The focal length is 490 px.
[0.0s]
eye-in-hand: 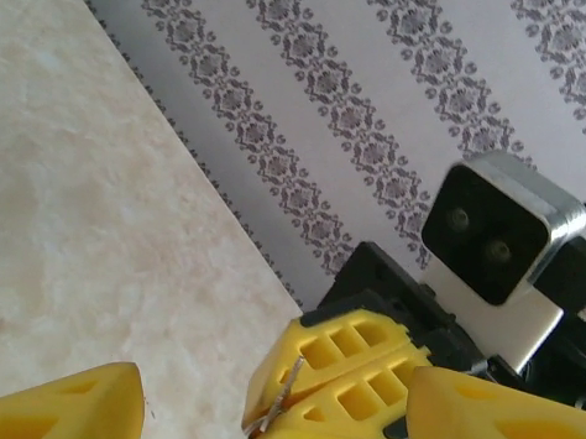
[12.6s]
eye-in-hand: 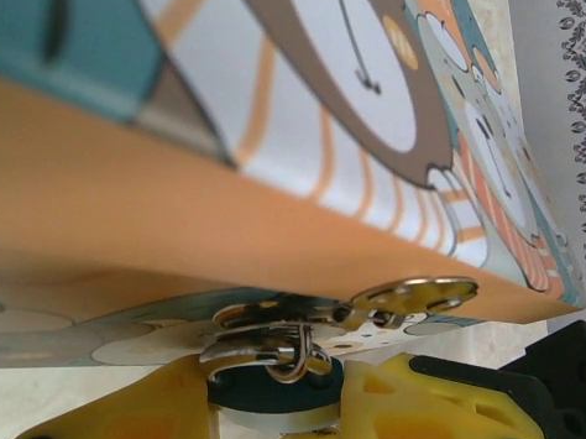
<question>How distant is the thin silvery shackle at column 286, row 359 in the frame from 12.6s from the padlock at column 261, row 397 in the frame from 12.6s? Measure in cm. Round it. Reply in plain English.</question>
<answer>Straight line: 1 centimetre.</answer>
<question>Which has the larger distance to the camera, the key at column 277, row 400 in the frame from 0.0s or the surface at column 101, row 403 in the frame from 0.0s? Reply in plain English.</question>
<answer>The key at column 277, row 400 in the frame from 0.0s, it's more distant.</answer>
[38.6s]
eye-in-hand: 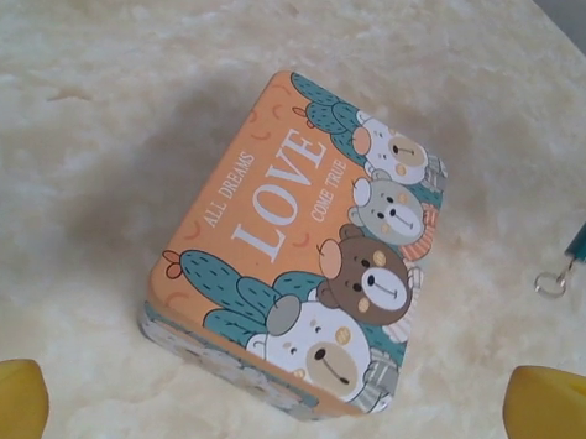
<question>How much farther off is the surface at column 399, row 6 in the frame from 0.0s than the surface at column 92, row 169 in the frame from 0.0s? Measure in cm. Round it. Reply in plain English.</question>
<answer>About 11 centimetres.</answer>
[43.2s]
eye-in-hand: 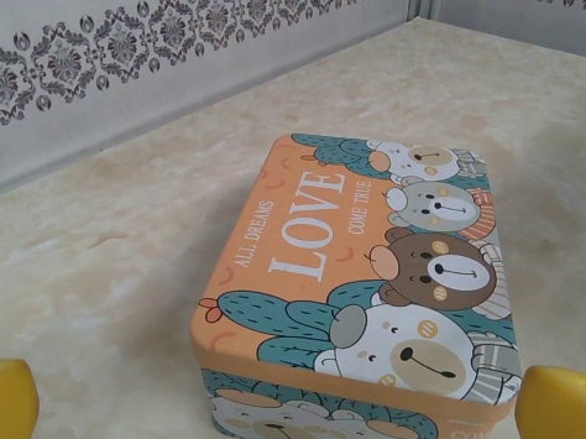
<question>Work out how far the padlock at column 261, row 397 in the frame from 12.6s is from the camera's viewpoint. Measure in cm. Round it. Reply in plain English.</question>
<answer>Approximately 8 centimetres.</answer>
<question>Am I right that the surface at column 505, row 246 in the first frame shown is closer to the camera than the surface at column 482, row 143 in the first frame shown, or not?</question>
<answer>yes</answer>
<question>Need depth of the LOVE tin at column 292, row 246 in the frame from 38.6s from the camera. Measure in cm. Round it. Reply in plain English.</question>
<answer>It's about 25 centimetres away.</answer>
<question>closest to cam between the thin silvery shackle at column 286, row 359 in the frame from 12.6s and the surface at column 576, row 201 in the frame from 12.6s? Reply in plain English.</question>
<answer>The thin silvery shackle at column 286, row 359 in the frame from 12.6s, it seems.</answer>
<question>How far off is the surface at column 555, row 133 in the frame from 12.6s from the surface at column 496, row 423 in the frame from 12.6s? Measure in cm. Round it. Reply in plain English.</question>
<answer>Close to 60 centimetres.</answer>
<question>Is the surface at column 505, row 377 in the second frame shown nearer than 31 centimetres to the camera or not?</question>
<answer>yes</answer>
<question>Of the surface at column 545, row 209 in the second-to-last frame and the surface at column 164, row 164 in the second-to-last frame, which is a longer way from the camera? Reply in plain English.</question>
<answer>The surface at column 545, row 209 in the second-to-last frame.</answer>
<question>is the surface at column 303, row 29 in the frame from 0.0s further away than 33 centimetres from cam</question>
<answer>yes</answer>
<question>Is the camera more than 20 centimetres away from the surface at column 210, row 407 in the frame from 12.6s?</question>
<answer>no</answer>
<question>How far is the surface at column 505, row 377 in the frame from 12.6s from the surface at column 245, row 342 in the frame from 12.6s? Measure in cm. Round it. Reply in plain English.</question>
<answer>Approximately 9 centimetres.</answer>
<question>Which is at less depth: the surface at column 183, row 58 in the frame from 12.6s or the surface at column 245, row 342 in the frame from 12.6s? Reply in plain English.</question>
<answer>The surface at column 183, row 58 in the frame from 12.6s, it seems.</answer>
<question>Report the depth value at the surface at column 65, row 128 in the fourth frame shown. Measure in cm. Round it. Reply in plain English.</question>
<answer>That's 45 centimetres.</answer>
